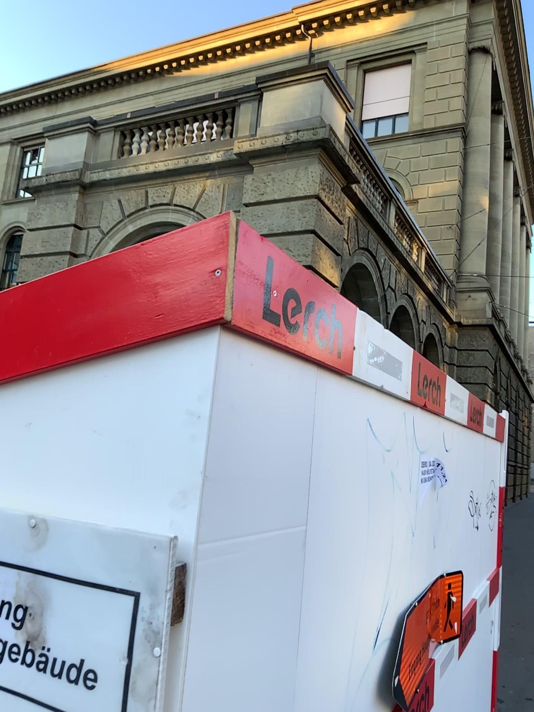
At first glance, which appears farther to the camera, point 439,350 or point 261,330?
point 439,350

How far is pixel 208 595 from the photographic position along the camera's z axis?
782 millimetres

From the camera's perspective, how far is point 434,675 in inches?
104

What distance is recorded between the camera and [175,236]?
0.85 metres

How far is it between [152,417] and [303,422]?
0.33 m

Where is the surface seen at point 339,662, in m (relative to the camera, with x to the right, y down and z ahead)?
(0.15, 0.65, 1.23)

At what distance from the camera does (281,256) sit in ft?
3.03

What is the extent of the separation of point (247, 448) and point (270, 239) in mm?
841

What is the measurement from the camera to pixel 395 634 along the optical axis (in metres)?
1.59

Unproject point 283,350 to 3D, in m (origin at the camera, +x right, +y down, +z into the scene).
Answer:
(0.03, 0.00, 0.97)

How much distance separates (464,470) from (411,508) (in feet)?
2.81

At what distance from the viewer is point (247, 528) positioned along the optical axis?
874 mm

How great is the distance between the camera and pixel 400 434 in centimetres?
165

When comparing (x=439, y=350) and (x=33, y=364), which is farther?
(x=439, y=350)

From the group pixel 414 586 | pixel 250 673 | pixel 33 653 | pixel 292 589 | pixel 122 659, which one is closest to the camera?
pixel 122 659

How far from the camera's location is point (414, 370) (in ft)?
5.73

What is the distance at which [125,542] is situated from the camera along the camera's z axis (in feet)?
2.43

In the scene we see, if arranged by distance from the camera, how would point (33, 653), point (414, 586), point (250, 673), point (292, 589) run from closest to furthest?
point (33, 653), point (250, 673), point (292, 589), point (414, 586)

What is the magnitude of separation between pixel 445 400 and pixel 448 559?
2.14 feet

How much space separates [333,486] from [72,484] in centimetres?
54

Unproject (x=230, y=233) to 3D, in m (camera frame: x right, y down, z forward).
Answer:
(-0.05, -0.16, 0.81)

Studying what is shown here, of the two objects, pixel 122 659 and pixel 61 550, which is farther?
pixel 61 550

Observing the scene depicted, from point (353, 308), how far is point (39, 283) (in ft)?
2.09
